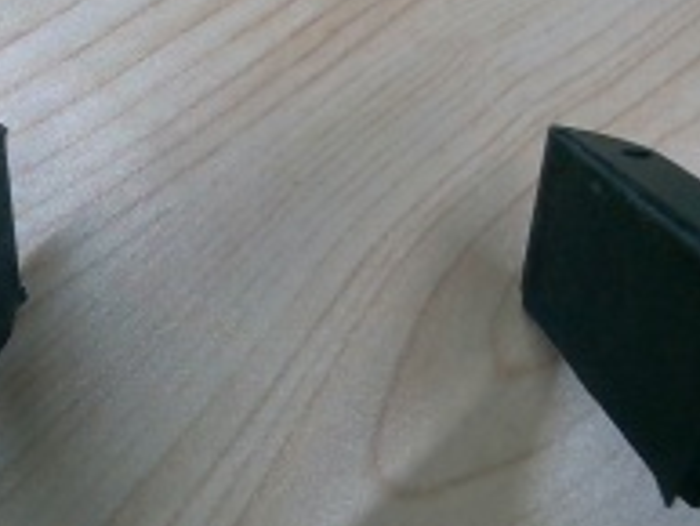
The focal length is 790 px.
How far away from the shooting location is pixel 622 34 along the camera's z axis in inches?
5.18

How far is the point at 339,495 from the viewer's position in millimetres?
99

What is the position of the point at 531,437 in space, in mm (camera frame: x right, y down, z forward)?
(22, 22, 106)

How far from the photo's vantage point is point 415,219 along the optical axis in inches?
4.50

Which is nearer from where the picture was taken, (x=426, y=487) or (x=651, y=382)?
(x=651, y=382)

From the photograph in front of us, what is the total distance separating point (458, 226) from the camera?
0.12 metres

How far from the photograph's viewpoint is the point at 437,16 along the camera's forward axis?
0.13 metres

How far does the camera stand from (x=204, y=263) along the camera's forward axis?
107 millimetres

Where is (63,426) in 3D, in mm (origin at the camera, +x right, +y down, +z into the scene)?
(-36, 21, 96)

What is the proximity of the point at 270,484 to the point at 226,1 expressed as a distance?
0.242ft

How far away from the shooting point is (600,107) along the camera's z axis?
12.6 centimetres

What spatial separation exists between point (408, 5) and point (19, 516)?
0.09 meters

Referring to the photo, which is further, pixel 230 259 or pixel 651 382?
pixel 230 259

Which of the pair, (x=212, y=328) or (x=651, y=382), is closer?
(x=651, y=382)

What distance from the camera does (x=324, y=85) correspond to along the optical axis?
0.392 ft

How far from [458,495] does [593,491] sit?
0.054 ft

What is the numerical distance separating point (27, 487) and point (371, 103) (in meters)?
0.07

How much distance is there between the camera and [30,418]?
9.6cm

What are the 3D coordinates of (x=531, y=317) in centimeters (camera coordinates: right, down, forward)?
(2.4, 0.7, 11.2)

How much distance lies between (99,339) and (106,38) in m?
0.05

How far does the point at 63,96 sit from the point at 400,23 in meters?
0.05
